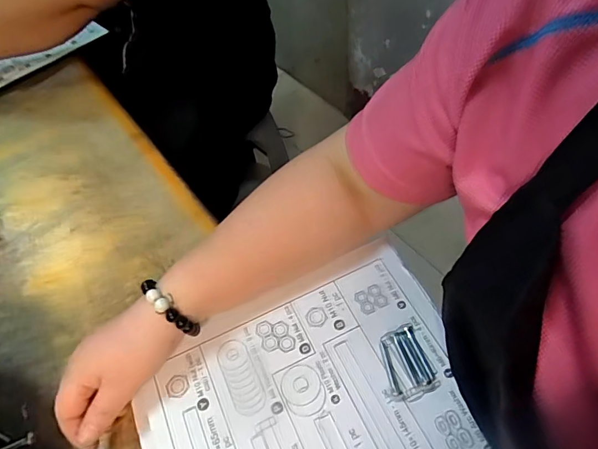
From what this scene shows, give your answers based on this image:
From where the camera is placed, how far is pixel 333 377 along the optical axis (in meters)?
0.331

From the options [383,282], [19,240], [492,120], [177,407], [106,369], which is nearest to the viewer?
[492,120]

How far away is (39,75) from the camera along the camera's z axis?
2.245 ft

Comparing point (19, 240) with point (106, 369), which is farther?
point (19, 240)

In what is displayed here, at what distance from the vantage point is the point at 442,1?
1.141 meters

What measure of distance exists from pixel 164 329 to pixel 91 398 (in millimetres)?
71

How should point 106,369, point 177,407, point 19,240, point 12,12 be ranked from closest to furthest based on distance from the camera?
point 106,369 → point 177,407 → point 19,240 → point 12,12

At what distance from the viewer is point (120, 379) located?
0.978 feet

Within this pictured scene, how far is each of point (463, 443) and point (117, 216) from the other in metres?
0.407

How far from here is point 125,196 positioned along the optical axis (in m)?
0.503

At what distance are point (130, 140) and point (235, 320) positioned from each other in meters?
0.316

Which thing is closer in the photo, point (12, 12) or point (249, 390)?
point (249, 390)

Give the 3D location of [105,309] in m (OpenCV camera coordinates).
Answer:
(-0.189, 0.083, 0.417)

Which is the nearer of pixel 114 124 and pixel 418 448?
pixel 418 448

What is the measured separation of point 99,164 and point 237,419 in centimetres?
37.8

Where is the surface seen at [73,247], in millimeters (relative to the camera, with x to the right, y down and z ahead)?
(-247, 25, 467)

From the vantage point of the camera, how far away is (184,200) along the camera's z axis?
1.575 ft

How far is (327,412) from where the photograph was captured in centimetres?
31.7

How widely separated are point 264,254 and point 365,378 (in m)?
0.123

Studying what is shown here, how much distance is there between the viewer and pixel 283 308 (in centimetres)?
36.5

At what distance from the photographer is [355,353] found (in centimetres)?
33.9

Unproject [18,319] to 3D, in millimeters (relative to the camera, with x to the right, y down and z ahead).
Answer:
(-276, 93, 419)

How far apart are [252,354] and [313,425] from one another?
71mm
